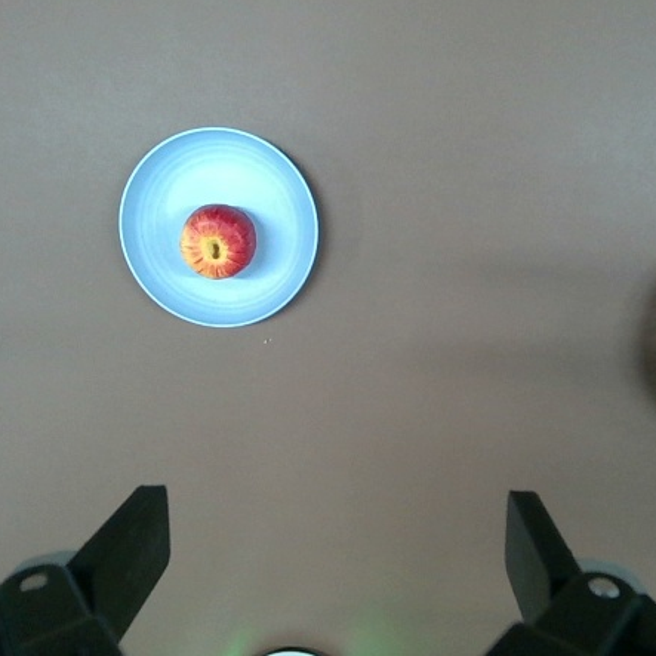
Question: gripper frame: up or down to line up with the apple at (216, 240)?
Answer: You'd move up.

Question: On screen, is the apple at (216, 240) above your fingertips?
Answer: Yes.

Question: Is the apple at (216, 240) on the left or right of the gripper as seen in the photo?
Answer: Left for the apple at (216, 240).

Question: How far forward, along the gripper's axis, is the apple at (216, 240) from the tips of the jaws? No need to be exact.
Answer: Something like 38 cm.

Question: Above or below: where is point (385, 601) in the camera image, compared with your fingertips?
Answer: Point (385, 601) appears below the fingertips in the camera image.

